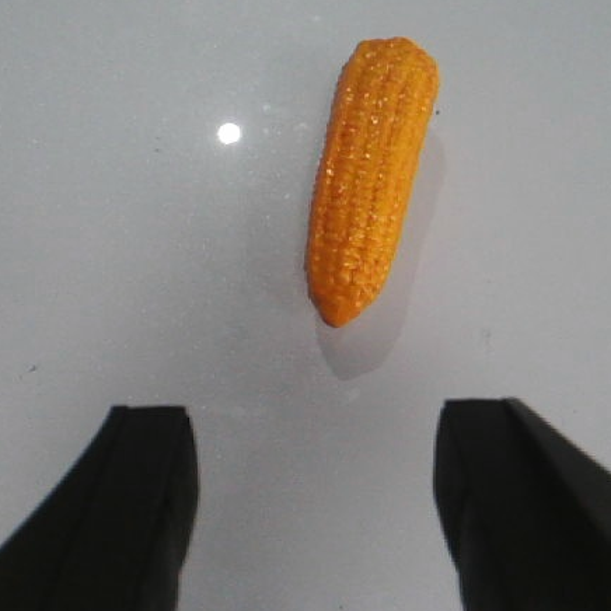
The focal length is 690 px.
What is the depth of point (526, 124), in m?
0.344
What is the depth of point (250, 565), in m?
0.273
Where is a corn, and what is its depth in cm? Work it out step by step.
Position in the image: (386, 90)
Endpoints: (326, 322), (400, 37)
Span in pixels = √((400 − 326)² + (322 − 37)²) = 294 px
True span ≈ 13.4 cm
Distance from the camera = focal length × true span / span in pixels = 690 × 13.4 / 294 = 31.4 cm
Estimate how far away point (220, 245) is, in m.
0.324
